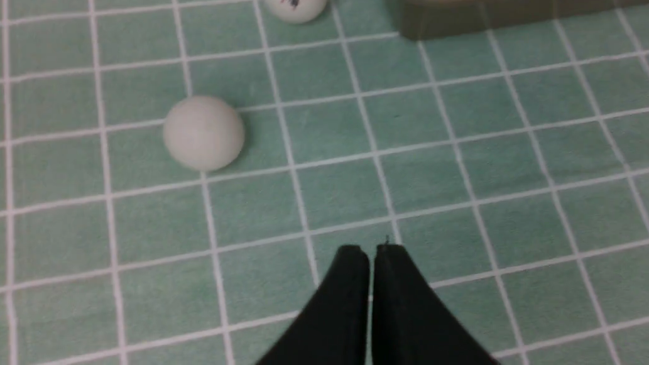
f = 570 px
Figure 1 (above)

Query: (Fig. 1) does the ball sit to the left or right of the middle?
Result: left
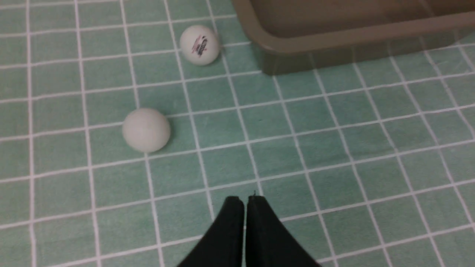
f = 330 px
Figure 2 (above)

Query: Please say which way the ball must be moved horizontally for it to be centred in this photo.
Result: right
